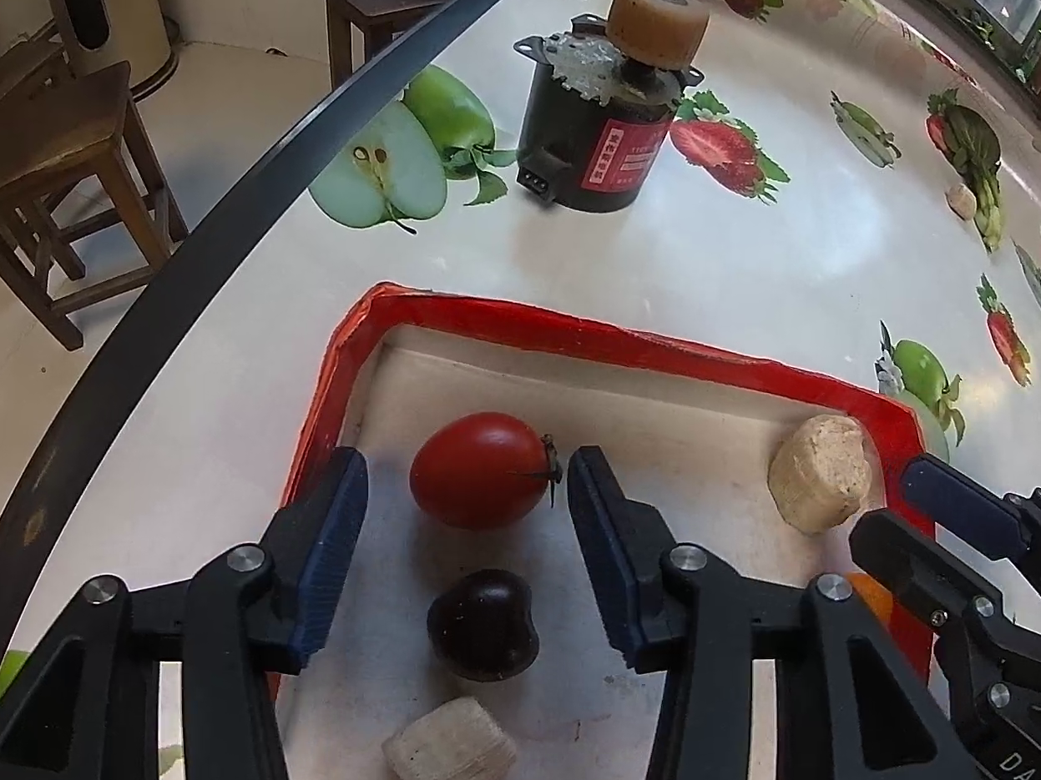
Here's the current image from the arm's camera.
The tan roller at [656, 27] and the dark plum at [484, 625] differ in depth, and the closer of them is the dark plum.
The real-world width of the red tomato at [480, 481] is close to 2.9 cm.
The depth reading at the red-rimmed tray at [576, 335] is 13.8 cm.
